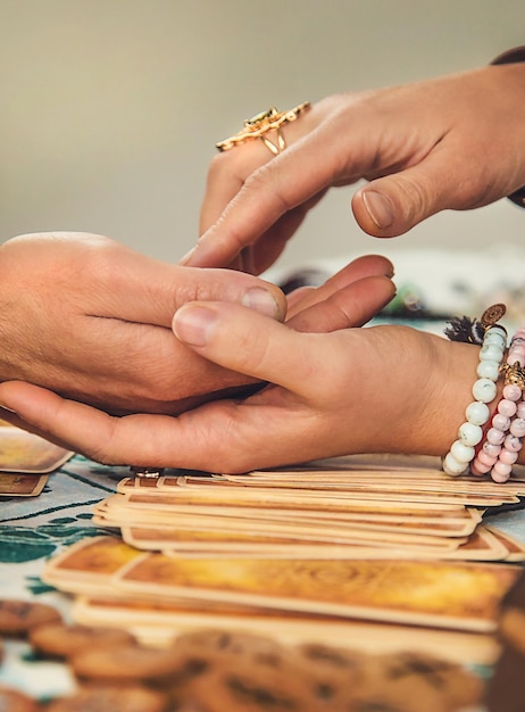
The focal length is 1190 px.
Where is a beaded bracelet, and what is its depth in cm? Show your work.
Location: (481, 386)
Opposite edges: (463, 472), (490, 308)
Span in the image = √((490 − 463)² + (472 − 308)²) = 166 px
Real span ≈ 6.7 cm
Depth = focal length × real span ÷ span in the image = 1190 × 6.7 ÷ 166 = 48.0 cm
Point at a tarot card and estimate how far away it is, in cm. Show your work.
Location: (283, 627)
Opposite edges: (72, 610), (498, 647)
Span in the image = √((498 − 72)² + (647 − 610)²) = 428 px
Real span ≈ 11.5 cm
Depth = focal length × real span ÷ span in the image = 1190 × 11.5 ÷ 428 = 32.0 cm
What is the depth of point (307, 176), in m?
0.535
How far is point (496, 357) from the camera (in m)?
0.483
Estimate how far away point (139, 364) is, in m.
0.469
